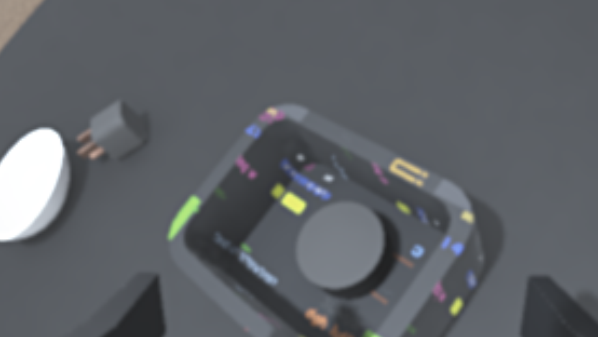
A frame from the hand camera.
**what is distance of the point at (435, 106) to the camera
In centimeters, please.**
25.3

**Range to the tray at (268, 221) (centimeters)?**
25.6

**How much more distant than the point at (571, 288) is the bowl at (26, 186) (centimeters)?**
17.2

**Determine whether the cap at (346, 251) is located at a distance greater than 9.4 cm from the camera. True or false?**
true

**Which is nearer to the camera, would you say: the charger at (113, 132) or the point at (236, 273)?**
point at (236, 273)

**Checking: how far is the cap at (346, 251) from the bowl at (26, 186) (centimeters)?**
26.8

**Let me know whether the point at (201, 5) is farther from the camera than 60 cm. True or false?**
false

